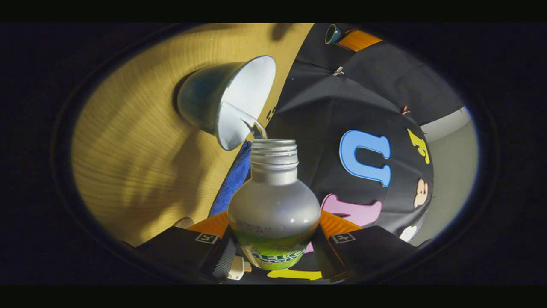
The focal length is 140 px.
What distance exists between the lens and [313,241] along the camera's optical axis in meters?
0.088

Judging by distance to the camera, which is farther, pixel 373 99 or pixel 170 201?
pixel 373 99

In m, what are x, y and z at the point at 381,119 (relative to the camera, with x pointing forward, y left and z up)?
(0.508, -0.547, 0.222)

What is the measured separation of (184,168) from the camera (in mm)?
134

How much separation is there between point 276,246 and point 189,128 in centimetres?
14.1

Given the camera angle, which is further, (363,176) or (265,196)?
(363,176)

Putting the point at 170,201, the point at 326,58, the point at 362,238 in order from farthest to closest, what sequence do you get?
the point at 326,58 → the point at 170,201 → the point at 362,238

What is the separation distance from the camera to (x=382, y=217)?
42.8 centimetres

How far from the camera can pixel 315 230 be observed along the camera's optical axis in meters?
0.089

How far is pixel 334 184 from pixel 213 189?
1.437ft

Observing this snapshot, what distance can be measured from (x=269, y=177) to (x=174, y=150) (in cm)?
9.9

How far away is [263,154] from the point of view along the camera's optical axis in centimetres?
8.0

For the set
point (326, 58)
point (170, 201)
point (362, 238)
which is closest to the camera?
point (362, 238)

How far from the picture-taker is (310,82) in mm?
561

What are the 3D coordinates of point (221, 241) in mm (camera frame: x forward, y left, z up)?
(67, 34, -62)

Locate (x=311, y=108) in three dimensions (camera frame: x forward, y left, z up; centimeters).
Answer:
(59.8, -17.8, 26.4)

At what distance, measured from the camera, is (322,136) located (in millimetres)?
599

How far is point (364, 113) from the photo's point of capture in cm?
52.9

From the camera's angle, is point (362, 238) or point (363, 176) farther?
point (363, 176)

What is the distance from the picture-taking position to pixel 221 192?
296 mm

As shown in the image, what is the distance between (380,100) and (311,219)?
0.756 metres

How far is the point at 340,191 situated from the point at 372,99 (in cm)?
53.3

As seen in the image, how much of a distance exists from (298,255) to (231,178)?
0.274 meters
